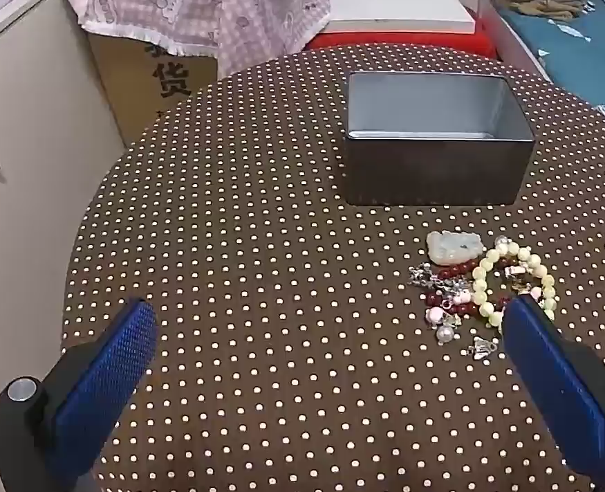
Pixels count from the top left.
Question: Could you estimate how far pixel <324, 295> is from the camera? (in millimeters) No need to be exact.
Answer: 298

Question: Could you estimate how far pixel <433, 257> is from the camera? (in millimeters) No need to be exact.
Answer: 301

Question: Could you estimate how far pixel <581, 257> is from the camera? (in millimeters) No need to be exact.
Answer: 289

